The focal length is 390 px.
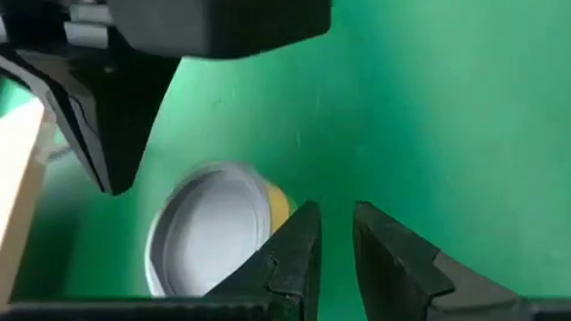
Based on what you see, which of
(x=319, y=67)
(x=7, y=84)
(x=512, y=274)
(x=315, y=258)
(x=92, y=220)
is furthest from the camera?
(x=7, y=84)

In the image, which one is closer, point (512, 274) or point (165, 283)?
point (512, 274)

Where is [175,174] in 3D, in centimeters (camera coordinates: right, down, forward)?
(-6.4, 0.8, 22.9)

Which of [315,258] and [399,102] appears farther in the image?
[399,102]

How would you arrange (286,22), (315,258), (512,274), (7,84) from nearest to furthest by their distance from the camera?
(315,258) < (286,22) < (512,274) < (7,84)

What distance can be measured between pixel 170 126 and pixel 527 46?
7.86 inches

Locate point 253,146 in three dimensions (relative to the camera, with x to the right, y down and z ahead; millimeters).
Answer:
(-17, -7, 206)

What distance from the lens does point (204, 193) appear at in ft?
0.543

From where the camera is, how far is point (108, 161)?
0.160 meters

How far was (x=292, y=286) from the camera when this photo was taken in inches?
2.42

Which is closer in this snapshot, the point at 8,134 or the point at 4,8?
the point at 4,8

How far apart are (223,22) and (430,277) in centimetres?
6.3

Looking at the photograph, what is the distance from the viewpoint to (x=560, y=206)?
0.405ft

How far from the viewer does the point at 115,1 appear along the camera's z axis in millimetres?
89

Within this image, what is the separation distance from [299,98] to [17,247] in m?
0.176

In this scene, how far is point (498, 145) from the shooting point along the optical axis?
0.464ft

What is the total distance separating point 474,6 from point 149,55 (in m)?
0.144

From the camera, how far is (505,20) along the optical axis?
160mm

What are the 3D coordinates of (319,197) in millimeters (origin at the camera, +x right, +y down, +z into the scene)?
(15, 16, 173)

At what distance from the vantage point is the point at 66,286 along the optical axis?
0.779 feet

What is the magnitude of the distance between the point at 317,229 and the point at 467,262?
0.243 ft

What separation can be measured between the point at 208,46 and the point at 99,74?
78mm

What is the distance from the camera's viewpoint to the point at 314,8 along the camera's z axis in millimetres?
110
